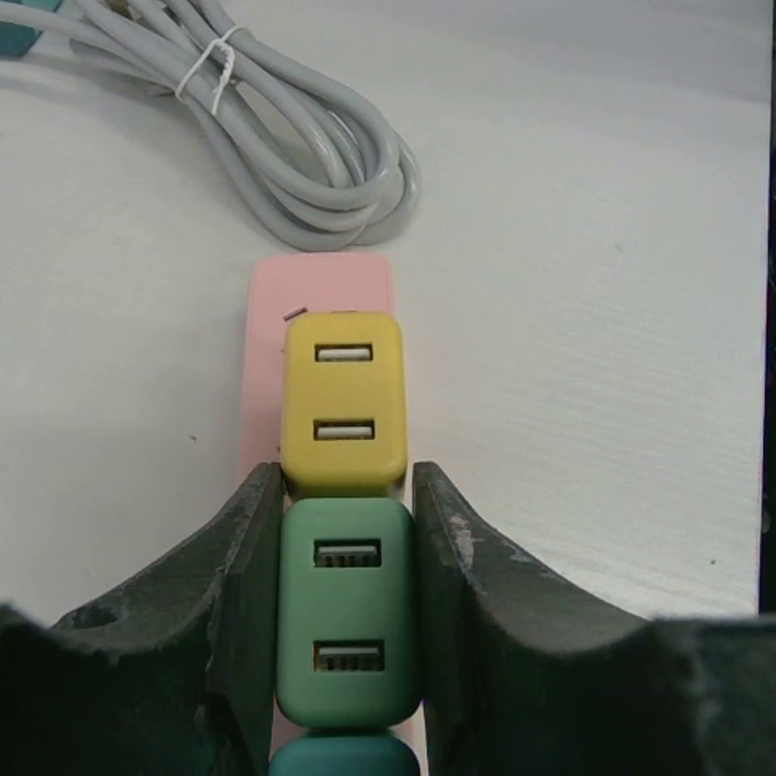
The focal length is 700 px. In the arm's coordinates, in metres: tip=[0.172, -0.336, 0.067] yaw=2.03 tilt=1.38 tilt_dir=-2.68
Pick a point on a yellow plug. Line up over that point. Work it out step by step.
Yellow plug: at (341, 351)
Going straight down, the gripper lands at: (351, 477)
Gap right in the image: about -0.001 m
Gap up in the image: about 0.024 m
Image right, in the arm's axes = (cos(yaw), sin(yaw)) = (cos(2.03), sin(2.03)) = (-0.443, 0.896)
Image up, in the arm's axes = (-sin(yaw), cos(yaw)) = (-0.896, -0.443)
Move = gap right * image right + gap up * image up = -0.001 * (-0.443, 0.896) + 0.024 * (-0.896, -0.443) = (-0.021, -0.012) m
Target = tip + move = (0.172, -0.336) + (-0.021, -0.012) = (0.151, -0.348) m
Length of the move = sqrt((-0.021)^2 + (-0.012)^2) = 0.024 m
Lined up before moving (within 0.02 m)? 0.024 >= 0.02, so no
